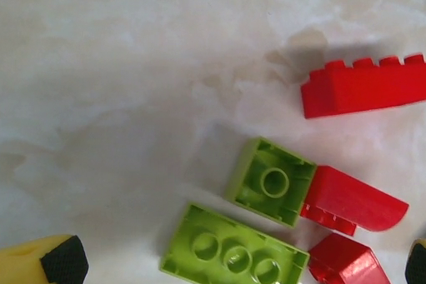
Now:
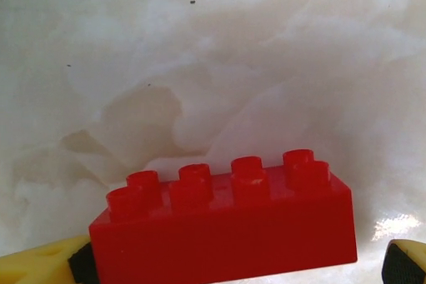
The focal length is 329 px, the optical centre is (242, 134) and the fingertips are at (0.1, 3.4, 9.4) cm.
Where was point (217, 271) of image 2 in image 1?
[376, 102]
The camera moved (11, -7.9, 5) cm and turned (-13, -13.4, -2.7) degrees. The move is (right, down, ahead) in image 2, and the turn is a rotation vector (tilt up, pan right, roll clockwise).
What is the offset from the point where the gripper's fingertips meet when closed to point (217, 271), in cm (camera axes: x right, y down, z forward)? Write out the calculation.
Same point in image 1: (376, 102)
Lens distortion: small
Without the rotation = (376, 102) rotated by (13, 13.4, 2.7) degrees = (492, 23)
Parallax in x = 492 - 217 = 275 px
Pixels from centre = 492 - 242 = 250 px
Depth = (focal length * move right - pixels from centre * move ahead) / parallax = (329 * 11 - 250 * 5) / 275 = (3619 - 1250) / 275 = 2369 / 275 = 8.6 cm
Right of the camera = (x - centre x) * depth / focal length = (217 - 242) * 8.6 / 329 = -0.7 cm
Down from the camera = (y - centre y) * depth / focal length = (271 - 134) * 8.6 / 329 = 3.6 cm
Offset = (right, down, depth) - fingertips = (-0.7, 3.6, 8.6) - (0.1, 3.4, 9.4) = (-0.8, 0.2, -0.8) cm
Between the fingers? yes
